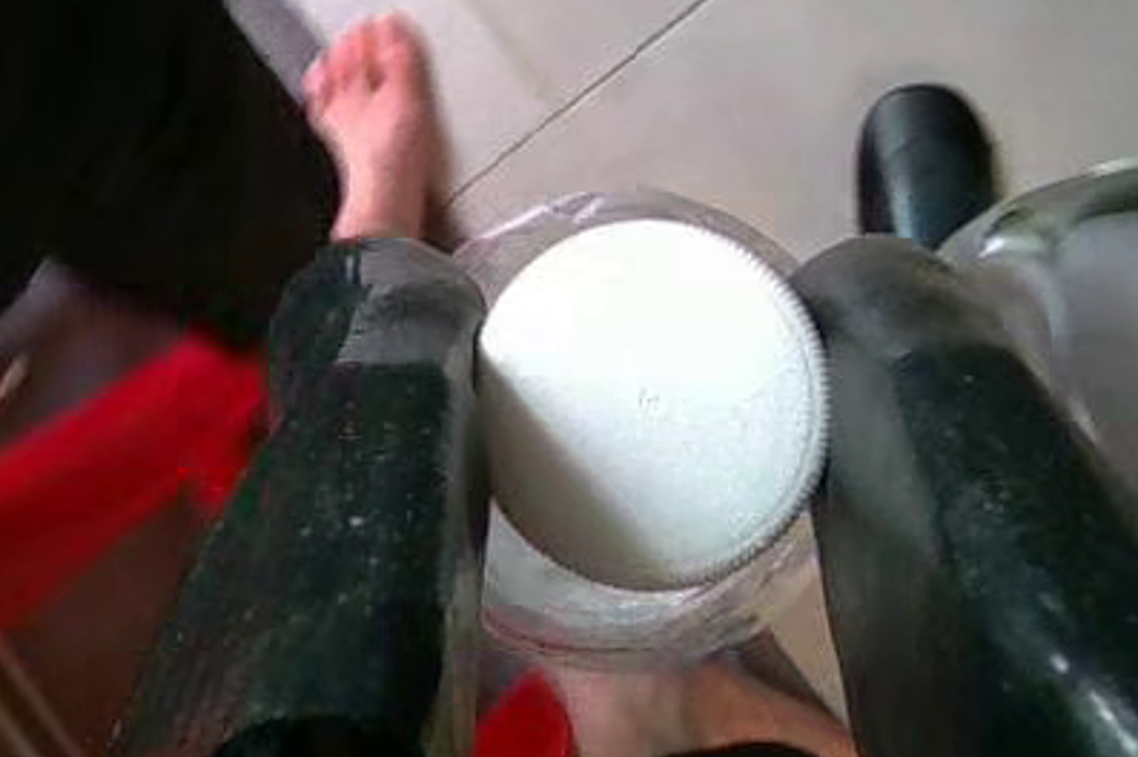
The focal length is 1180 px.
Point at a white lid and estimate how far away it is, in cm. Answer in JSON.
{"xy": [649, 354], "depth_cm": 8.6}
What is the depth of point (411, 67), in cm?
67.7
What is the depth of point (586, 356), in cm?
8.6
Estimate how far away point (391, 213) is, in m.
0.633
